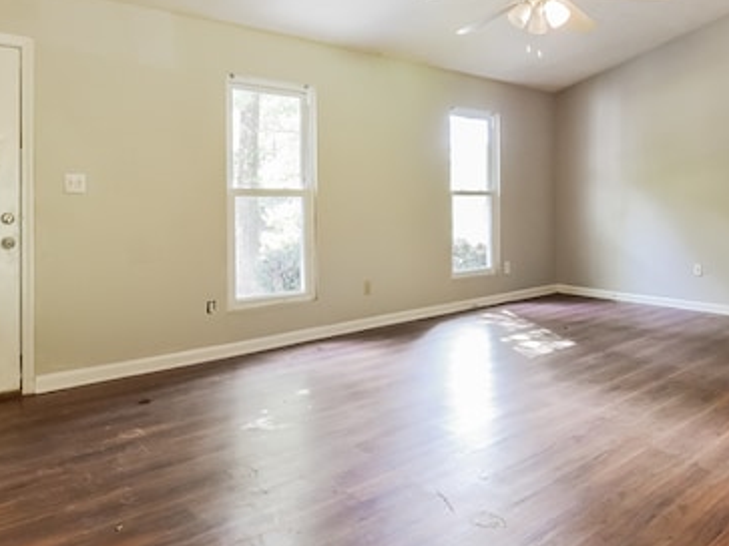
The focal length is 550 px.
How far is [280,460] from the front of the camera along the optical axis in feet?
8.30

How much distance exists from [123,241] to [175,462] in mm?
1763

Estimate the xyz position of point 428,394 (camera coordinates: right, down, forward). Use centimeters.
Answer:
(39, 69, 331)

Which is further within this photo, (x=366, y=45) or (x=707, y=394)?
(x=366, y=45)

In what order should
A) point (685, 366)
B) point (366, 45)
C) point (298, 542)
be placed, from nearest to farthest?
point (298, 542), point (685, 366), point (366, 45)

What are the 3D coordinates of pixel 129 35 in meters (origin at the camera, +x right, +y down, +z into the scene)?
(-1.53, -1.58, 3.60)

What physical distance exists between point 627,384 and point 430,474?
1706 mm

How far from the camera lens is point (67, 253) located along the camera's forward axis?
3.55 meters

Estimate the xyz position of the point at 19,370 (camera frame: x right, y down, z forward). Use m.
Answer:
(-2.03, 0.55, 3.48)

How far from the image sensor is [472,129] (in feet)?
19.4

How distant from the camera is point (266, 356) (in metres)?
4.23

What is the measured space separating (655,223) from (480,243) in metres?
1.86

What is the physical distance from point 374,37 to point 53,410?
137 inches

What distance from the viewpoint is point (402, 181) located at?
5188mm

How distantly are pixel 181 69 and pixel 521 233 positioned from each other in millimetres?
4137

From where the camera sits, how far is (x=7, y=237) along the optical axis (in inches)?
132

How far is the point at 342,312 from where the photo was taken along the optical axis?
16.0 ft

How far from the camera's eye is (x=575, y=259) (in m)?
6.64

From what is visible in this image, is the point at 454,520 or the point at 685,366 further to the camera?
the point at 685,366

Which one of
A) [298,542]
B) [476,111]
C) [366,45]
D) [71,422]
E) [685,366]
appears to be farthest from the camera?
[476,111]

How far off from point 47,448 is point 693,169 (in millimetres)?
5754

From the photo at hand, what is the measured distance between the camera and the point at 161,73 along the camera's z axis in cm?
375

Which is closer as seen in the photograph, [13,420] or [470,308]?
[13,420]
